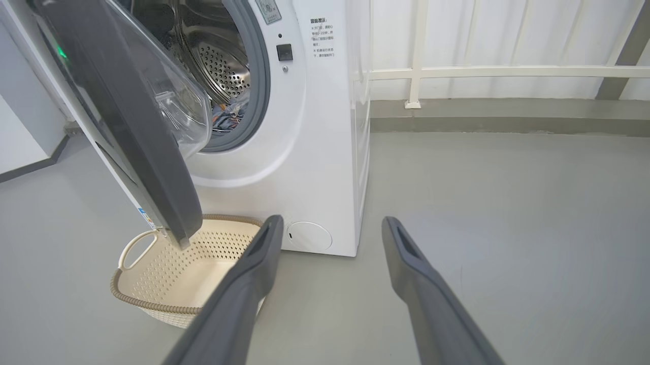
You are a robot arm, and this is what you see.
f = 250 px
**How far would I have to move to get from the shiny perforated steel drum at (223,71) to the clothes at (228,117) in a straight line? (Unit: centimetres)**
25.0 centimetres.

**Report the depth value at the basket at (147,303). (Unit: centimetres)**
41.2 centimetres.

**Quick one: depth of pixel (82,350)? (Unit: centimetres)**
48.0 centimetres.

